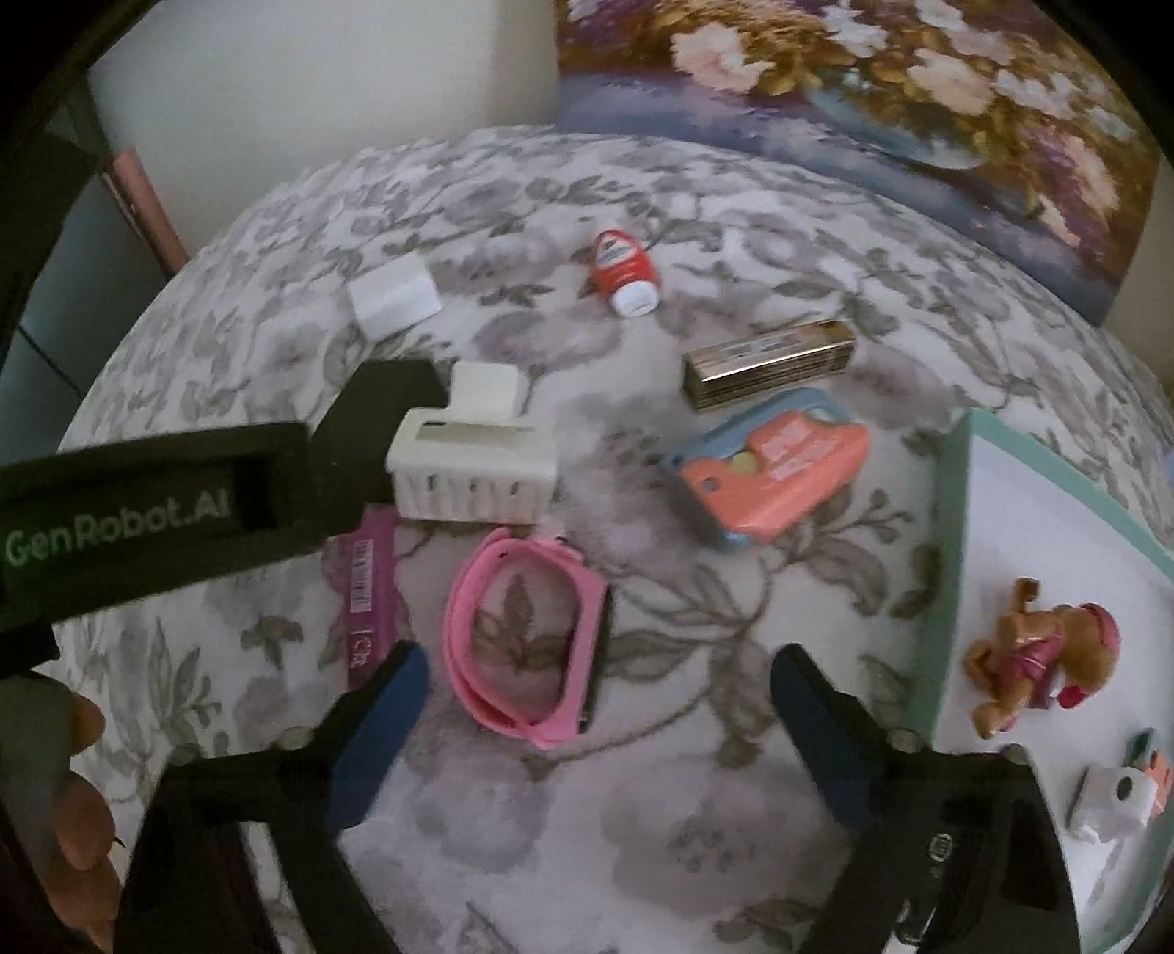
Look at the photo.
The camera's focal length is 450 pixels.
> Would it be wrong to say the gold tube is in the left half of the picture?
yes
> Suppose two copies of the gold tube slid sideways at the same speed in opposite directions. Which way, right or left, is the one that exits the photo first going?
right
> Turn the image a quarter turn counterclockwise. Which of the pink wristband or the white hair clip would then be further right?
the pink wristband
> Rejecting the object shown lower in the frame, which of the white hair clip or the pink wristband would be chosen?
the white hair clip
